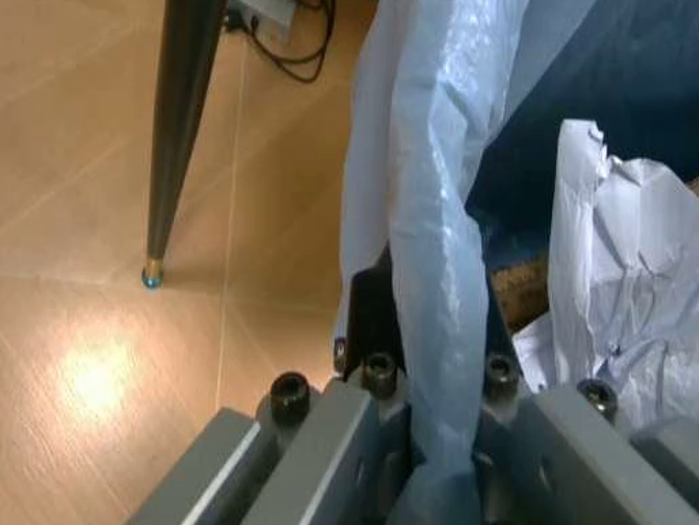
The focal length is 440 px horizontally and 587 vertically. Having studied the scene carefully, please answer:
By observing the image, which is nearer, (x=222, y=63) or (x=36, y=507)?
(x=36, y=507)

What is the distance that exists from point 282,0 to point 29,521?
31.88 inches

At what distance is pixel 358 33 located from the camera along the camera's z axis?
1.028 meters

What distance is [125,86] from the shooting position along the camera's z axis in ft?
2.716

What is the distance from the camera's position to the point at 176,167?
506 millimetres

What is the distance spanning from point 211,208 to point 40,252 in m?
0.267

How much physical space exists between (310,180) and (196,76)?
519 millimetres

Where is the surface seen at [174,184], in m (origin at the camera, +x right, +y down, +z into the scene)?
(-0.205, -0.069, 0.534)

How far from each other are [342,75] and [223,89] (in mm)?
260

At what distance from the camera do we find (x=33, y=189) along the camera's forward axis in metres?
0.744

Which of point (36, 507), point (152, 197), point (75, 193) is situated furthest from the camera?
point (75, 193)

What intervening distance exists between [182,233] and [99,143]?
180mm

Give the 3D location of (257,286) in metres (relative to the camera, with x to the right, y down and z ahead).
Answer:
(-0.169, 0.033, 0.836)

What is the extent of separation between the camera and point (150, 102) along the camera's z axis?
0.835 m

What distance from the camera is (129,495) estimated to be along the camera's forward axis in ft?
2.300

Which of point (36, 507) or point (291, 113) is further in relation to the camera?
point (291, 113)

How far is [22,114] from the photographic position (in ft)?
2.496

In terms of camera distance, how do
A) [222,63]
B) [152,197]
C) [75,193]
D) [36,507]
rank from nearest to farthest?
[152,197] → [36,507] → [75,193] → [222,63]

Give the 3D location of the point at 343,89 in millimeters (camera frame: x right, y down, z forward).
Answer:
(-11, -289, 982)

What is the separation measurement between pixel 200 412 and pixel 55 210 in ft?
1.126

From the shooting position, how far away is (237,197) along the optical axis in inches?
33.75

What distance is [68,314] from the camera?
72.5 centimetres

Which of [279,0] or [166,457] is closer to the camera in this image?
[166,457]
